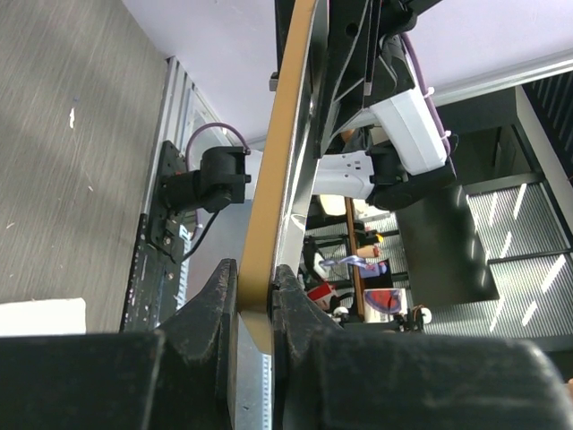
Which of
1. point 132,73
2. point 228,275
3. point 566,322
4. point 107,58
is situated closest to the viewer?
point 228,275

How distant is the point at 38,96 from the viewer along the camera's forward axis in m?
0.421

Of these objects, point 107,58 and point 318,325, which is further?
point 107,58

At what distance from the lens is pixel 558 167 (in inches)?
160.58

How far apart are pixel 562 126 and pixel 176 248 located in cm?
467.5

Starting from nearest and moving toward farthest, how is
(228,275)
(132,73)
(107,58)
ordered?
(228,275) < (107,58) < (132,73)

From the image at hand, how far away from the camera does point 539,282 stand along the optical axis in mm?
3738

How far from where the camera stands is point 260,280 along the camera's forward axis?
4.92 inches

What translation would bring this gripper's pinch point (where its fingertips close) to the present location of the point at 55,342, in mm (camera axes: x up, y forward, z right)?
(8, -116, -7)

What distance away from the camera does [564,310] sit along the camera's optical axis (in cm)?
361.7

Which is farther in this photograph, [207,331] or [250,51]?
[250,51]

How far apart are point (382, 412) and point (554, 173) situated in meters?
4.856

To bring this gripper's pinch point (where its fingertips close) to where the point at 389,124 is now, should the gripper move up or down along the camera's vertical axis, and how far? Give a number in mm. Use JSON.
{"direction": "up", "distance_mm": 127}

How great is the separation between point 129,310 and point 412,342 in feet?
1.720

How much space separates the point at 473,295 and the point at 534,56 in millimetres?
3366

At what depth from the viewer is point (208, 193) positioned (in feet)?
1.875

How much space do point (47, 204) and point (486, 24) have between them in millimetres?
770

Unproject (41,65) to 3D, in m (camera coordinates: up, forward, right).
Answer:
(0.177, 0.436, -0.290)

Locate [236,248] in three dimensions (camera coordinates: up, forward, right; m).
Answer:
(-0.077, 0.885, -0.116)

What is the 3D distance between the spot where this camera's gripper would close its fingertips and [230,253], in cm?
70.5

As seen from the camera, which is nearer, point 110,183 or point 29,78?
point 29,78

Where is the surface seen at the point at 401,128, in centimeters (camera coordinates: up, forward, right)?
(10.4, 47.7, 13.8)

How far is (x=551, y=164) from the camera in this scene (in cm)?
410.6

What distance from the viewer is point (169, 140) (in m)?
0.688

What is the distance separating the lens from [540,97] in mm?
4392

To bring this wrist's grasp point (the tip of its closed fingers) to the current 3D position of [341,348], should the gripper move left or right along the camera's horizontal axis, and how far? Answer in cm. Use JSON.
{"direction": "right", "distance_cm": 1.9}

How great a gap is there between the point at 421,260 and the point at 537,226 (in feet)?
3.788
